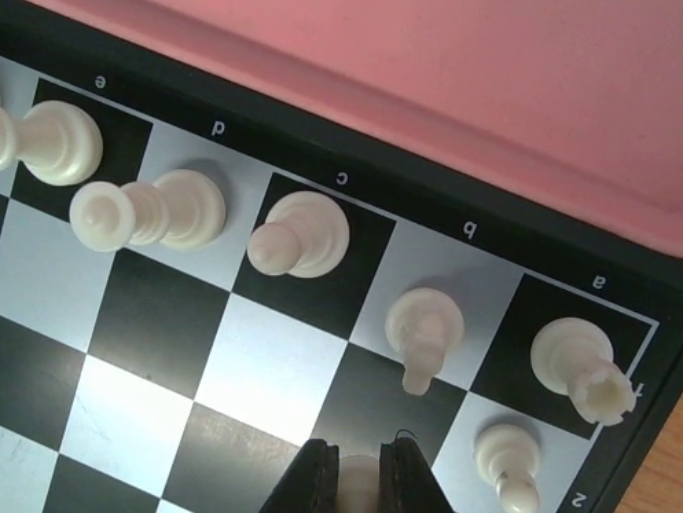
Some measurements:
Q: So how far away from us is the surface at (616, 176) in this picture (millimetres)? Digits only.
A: 130
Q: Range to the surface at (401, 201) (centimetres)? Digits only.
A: 12.5
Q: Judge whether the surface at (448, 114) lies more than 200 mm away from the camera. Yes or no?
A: no
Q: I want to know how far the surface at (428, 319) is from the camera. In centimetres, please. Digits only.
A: 10.1
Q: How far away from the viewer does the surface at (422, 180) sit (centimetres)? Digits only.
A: 12.4
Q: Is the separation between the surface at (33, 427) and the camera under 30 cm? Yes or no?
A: yes
